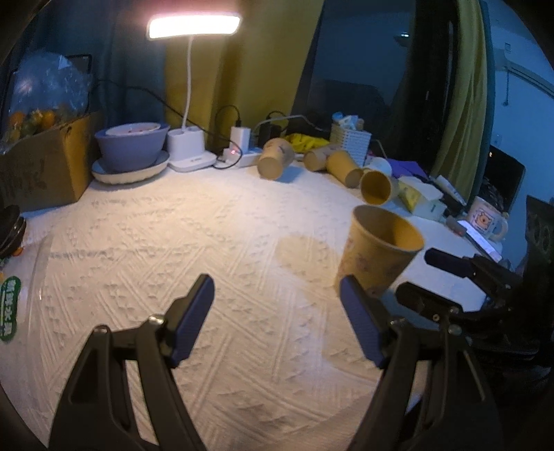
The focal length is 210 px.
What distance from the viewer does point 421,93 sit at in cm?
83.4

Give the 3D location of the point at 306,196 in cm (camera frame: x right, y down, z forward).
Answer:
(5.6, -5.3, 38.5)

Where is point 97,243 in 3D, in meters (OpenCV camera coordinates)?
(-0.212, 0.022, 0.184)

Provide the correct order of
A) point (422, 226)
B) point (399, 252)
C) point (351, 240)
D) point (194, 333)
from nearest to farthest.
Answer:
point (194, 333) < point (399, 252) < point (351, 240) < point (422, 226)

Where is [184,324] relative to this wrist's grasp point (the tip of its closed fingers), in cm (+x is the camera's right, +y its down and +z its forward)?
(-3.7, 0.6, -5.7)

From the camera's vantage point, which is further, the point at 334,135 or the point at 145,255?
the point at 334,135

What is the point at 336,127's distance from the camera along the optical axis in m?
0.570

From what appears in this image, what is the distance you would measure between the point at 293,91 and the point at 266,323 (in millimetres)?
554

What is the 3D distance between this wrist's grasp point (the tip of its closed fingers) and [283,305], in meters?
0.063

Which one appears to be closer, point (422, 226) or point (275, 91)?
point (422, 226)

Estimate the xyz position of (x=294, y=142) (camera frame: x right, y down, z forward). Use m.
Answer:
(0.050, -0.226, 0.551)

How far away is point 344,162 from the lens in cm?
45.0

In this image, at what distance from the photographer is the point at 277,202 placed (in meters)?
0.347

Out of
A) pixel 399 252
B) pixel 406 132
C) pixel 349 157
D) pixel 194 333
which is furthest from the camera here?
pixel 406 132

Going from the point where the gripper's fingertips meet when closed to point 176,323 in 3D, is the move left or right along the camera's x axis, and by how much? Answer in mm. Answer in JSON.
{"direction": "left", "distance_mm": 39}

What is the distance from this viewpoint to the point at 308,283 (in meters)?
0.209

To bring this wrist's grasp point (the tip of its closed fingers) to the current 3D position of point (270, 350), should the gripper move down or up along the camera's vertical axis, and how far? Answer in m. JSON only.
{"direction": "down", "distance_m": 0.061}

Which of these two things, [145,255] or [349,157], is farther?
[349,157]

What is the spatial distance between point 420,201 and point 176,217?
0.456 m

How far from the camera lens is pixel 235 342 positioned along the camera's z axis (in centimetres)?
14.3

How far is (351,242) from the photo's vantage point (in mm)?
168

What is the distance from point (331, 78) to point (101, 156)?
717mm

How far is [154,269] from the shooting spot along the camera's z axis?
183 millimetres

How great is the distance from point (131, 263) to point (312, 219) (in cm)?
24.9

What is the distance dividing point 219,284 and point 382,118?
1.099 meters

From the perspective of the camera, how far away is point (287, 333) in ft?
0.515

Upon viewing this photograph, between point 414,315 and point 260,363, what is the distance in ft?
0.560
